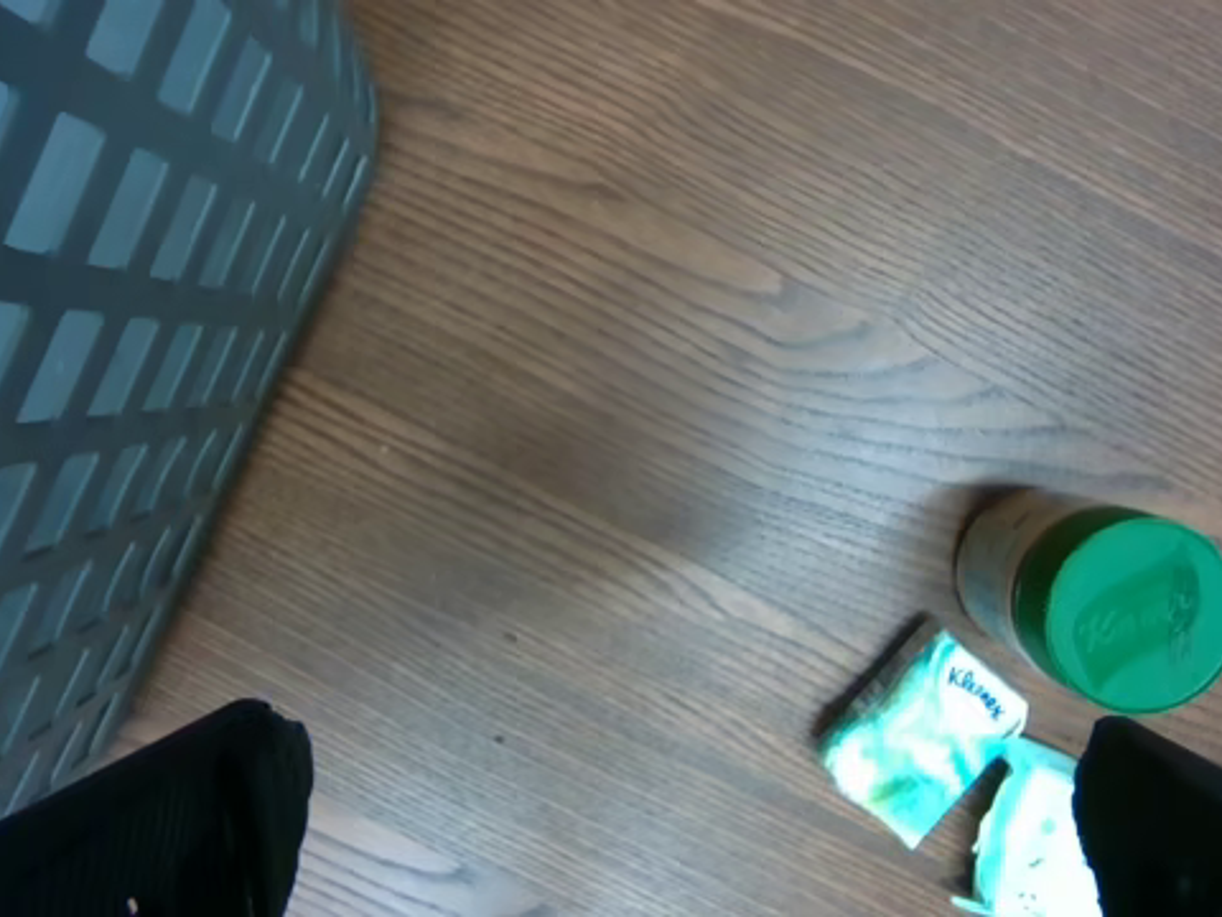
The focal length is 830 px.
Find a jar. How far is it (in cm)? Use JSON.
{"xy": [1095, 584], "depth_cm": 26.4}
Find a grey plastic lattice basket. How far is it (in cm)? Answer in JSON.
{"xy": [123, 141], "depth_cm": 16.2}
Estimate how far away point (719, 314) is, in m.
0.339
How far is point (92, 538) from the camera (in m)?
0.224
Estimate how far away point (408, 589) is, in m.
0.344
